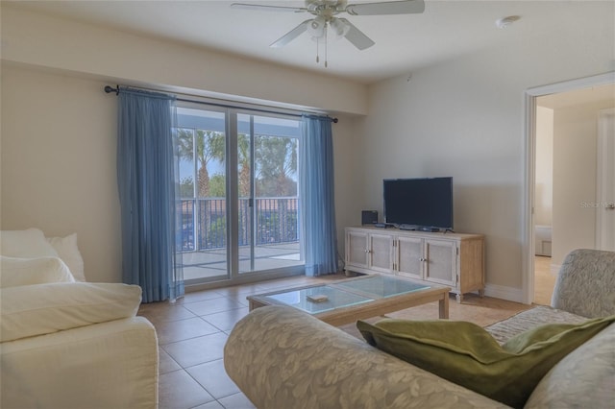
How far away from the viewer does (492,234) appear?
4105 millimetres

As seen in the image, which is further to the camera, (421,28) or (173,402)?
(421,28)

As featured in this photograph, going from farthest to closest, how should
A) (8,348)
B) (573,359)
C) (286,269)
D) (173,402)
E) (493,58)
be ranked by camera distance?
(286,269)
(493,58)
(173,402)
(8,348)
(573,359)

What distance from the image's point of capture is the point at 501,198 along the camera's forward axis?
4.02 metres

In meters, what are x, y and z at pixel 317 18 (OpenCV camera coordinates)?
(0.07, -1.32, 2.69)

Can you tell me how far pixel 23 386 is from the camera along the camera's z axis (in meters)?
1.16

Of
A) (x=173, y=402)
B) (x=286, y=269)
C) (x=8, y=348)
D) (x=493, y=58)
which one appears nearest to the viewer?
(x=8, y=348)

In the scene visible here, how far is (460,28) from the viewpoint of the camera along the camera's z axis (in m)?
3.54

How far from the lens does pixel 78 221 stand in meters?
3.71

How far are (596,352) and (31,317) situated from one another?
1543mm

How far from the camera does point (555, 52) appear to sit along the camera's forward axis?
140 inches

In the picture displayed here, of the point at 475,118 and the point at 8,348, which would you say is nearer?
the point at 8,348

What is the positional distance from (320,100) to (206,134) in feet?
5.12

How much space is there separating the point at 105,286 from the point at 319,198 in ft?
13.0

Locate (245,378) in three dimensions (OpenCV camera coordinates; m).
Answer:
(-0.18, 0.50, 1.10)

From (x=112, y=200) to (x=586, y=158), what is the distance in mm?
5755

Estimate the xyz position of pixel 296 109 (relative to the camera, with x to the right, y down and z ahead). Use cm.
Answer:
(-15, -127, 510)

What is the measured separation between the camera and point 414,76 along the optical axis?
15.9 feet

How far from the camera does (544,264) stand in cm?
594

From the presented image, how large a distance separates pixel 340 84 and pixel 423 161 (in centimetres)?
156

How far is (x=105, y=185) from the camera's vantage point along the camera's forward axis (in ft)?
12.6

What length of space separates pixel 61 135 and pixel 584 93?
5.87 meters

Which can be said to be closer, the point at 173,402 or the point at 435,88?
the point at 173,402
